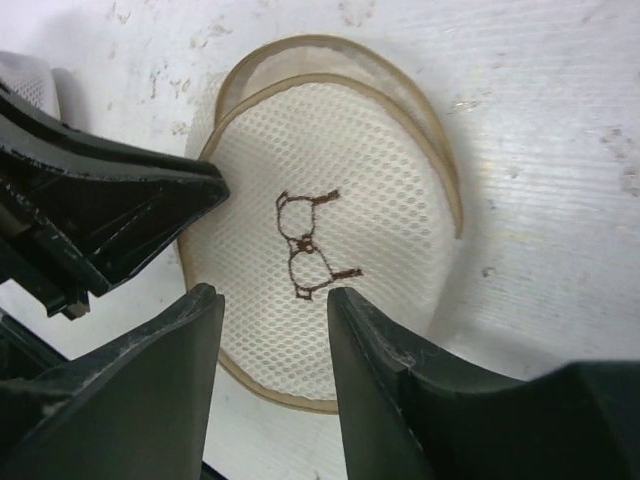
Prompt: Depth of pixel 367,346 from the viewer? Roughly is fine. Spell it out.
Response: Nine centimetres

Prompt: Report the depth value at pixel 620,157. Roughly is fine. Spell it out.
Response: Eighteen centimetres

Prompt: Which of these two is further from the camera: pixel 409,121, pixel 224,231?
Response: Pixel 224,231

Prompt: If you measured straight from pixel 409,121 to pixel 224,231 with a ruler, what would you get? Roughly is fine. Spell it out.
Response: Twelve centimetres

Prompt: Which lies at the greater depth: pixel 298,231 or pixel 97,206?
Response: Pixel 298,231

Prompt: What is the distance between the camera and pixel 546,54? Roughly is fine. Spell it out.
Response: Twenty centimetres

Prompt: Tell me the distance between pixel 97,206 and pixel 620,157. Roughly is fine. Spell it out.
Response: Twenty-two centimetres

